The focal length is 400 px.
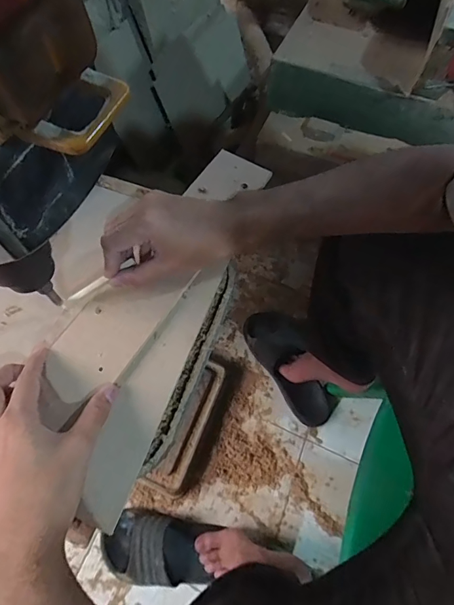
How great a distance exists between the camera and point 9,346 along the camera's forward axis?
36.8cm

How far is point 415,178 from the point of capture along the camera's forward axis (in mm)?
364

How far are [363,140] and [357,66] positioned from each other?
13.1 cm

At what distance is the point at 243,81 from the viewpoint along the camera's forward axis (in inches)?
45.41

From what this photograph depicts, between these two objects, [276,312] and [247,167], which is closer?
[247,167]

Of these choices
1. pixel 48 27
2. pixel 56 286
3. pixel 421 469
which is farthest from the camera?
pixel 421 469

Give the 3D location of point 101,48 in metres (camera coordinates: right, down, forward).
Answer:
(-0.295, -0.600, 0.859)

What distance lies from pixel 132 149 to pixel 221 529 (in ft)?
2.861

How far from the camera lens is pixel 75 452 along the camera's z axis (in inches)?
11.40

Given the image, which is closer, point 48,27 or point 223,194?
point 48,27

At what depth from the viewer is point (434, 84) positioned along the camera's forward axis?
1.987ft

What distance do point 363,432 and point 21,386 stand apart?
0.734 meters

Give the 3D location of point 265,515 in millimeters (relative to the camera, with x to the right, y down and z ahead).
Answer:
(70, 386, 817)

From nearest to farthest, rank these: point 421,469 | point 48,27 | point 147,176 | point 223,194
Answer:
point 48,27 → point 223,194 → point 421,469 → point 147,176

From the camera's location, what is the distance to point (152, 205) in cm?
31.6

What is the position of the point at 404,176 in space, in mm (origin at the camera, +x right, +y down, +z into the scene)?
(164, -118, 365)

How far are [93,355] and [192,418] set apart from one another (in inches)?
19.74

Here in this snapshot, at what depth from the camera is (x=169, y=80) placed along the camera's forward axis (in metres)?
0.954

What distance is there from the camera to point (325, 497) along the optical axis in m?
0.830

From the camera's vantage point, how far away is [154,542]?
0.761 metres

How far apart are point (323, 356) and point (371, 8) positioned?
0.602 metres

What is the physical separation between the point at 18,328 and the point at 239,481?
0.596 meters

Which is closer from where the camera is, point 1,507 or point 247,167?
point 1,507
